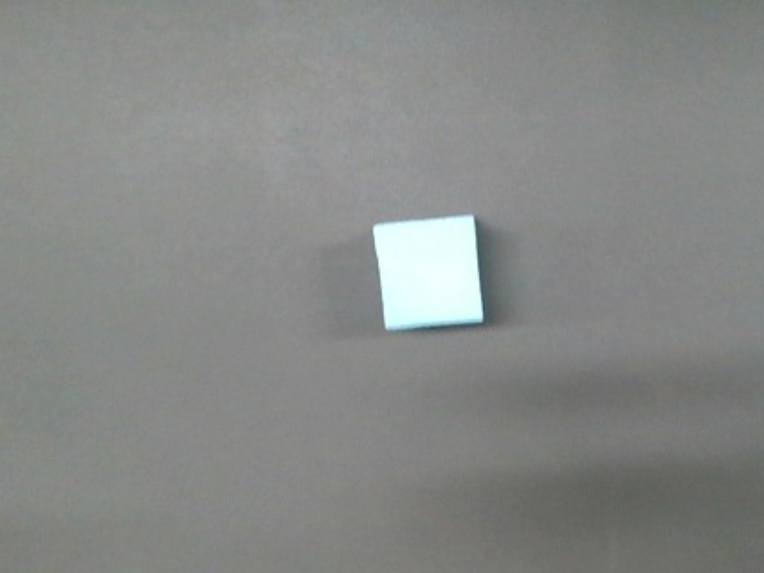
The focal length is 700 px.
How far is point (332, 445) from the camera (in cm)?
48.6
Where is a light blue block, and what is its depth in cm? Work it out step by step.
Pixel: (427, 258)
Edge pixels: (423, 221), (433, 325)
Size in pixels = √((433 - 423)² + (325 - 221)²) = 104 px
Real size ≈ 6.0 cm
Distance = focal length · real size / size in pixels = 700 · 6.0 / 104 = 40.4 cm
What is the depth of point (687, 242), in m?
0.46
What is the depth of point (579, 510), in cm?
49.8
